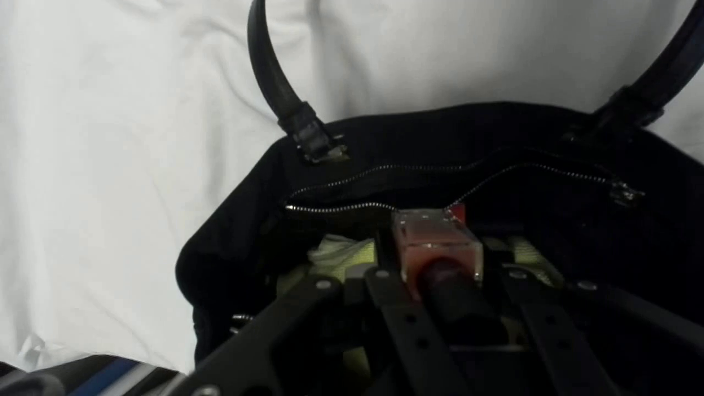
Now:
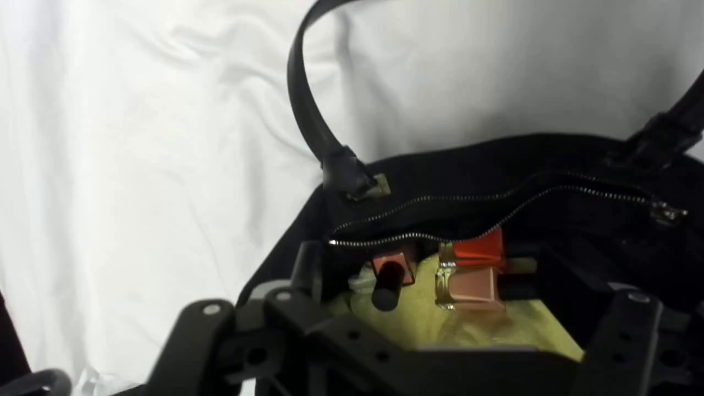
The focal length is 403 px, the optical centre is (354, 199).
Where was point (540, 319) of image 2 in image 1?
hidden
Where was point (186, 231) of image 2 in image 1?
[142, 195]
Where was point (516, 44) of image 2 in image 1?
[491, 16]
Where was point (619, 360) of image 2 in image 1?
on the gripper
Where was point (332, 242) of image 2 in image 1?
[289, 207]
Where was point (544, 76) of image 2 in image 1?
[517, 51]
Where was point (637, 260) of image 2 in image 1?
[593, 243]
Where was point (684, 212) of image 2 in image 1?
[642, 193]
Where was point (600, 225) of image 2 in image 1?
[560, 206]
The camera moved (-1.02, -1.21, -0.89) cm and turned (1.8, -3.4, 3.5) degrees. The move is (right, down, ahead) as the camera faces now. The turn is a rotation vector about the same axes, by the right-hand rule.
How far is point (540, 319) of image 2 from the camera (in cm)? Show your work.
Match in image 1: hidden, so can't triangulate
Depth: about 26.4 cm
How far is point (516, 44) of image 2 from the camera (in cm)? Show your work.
Match in image 1: (491, 16)
Lens distortion: small
With the camera's turn undone = (491, 16) rotated by (-1.8, 3.4, -3.5) degrees = (505, 19)
Parallax in y = 19 - 44 = -25 px
Pixels from centre = 19 - 199 = -180 px
Depth = (focal length * move down - pixels from centre * move ahead) / parallax = (403 * (-1.21) - (-180) * (-0.89)) / (-25) = (-487.63 - 160.2) / (-25) = -647.83 / (-25) = 25.9 cm
